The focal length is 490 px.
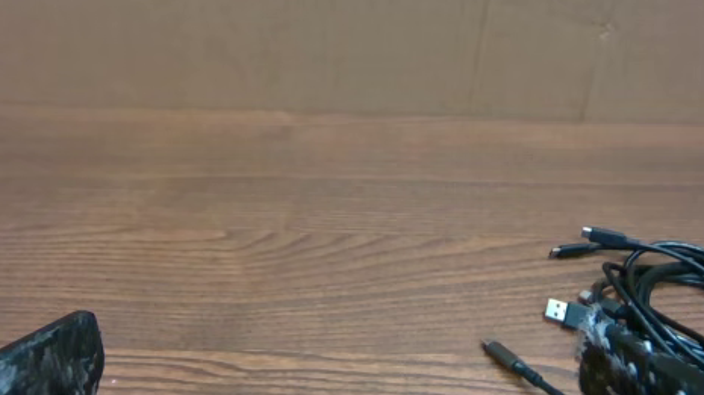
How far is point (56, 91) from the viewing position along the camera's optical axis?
24.11 inches

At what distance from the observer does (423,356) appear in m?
0.31

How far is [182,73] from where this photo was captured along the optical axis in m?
0.60

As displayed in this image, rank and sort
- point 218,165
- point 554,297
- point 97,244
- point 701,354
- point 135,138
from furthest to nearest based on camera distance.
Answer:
point 135,138 → point 218,165 → point 97,244 → point 554,297 → point 701,354

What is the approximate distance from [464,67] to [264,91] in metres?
0.25

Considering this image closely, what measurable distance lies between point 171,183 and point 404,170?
22.8 cm

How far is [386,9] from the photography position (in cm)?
55.7

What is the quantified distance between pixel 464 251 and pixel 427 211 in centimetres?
6.1

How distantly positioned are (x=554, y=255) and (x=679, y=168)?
245 millimetres

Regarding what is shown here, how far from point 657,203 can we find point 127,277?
18.35 inches

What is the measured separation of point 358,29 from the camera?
569 millimetres

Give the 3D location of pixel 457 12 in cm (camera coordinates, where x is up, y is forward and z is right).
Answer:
(21.4, 55.8, 12.2)

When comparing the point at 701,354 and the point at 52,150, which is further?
the point at 52,150

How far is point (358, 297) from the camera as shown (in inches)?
13.78

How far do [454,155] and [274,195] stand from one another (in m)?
0.20

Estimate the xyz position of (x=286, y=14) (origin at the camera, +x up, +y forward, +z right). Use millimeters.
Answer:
(213, 560, -76)

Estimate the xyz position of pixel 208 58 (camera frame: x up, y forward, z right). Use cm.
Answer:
(17.0, 58.8, -17.5)

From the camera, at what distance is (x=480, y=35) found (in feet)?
1.88

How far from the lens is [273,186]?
46.6cm

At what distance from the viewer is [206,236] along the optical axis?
0.40 meters

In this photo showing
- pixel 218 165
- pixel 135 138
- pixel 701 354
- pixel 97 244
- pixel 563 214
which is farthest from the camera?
pixel 135 138

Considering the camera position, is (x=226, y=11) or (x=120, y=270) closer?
(x=120, y=270)

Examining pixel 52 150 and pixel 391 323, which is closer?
pixel 391 323
